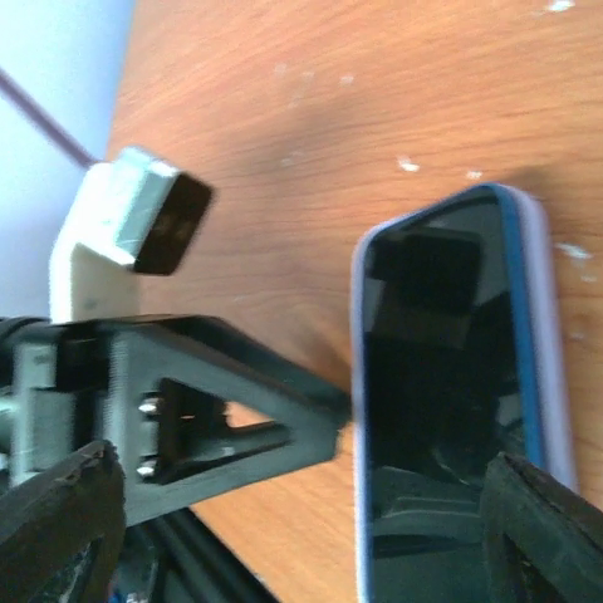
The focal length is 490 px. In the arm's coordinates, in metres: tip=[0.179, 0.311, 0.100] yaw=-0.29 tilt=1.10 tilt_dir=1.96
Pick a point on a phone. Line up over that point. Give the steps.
Phone: pixel (459, 371)
Where the gripper would land: (536, 455)
Offset right in the image: about -0.013 m
Offset up in the image: about 0.026 m
Image right, in the arm's axes = (cos(yaw), sin(yaw)) = (cos(-0.29), sin(-0.29)) = (0.958, -0.286)
Image up, in the arm's axes = (-sin(yaw), cos(yaw)) = (0.286, 0.958)
Move = offset right * image right + offset up * image up = -0.013 * (0.958, -0.286) + 0.026 * (0.286, 0.958) = (-0.005, 0.029) m
New position = tip + move = (0.179, 0.311) + (-0.005, 0.029) = (0.174, 0.340) m
Distance to move = sqrt((-0.005)^2 + 0.029^2) = 0.029 m
Lined up before the move (within 0.02 m)? 0.029 >= 0.02, so no
